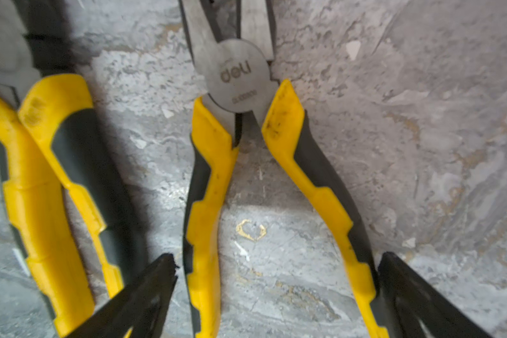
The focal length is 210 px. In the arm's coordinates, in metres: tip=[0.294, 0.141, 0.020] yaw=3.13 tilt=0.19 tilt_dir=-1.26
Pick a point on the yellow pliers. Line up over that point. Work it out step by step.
Yellow pliers: pixel (41, 121)
Going straight down, the gripper lands at: (283, 246)
Error right in the picture ≈ -0.087 m
Error up in the picture ≈ 0.060 m
Picture right, in the arm's axes = (cos(yaw), sin(yaw)) = (cos(3.13), sin(3.13)) = (-1.000, 0.012)
Picture up, in the arm's axes = (-sin(yaw), cos(yaw)) = (-0.012, -1.000)
Move = error right × picture right + error up × picture up = -0.087 × (-1.000, 0.012) + 0.060 × (-0.012, -1.000) = (0.086, -0.061) m
New position = tip + move = (0.294, 0.141) + (0.086, -0.061) = (0.380, 0.080) m
Distance to move = √(0.086² + (-0.061)²) = 0.105 m
Lined up before moving (within 0.02 m)? 0.105 ≥ 0.02, so no
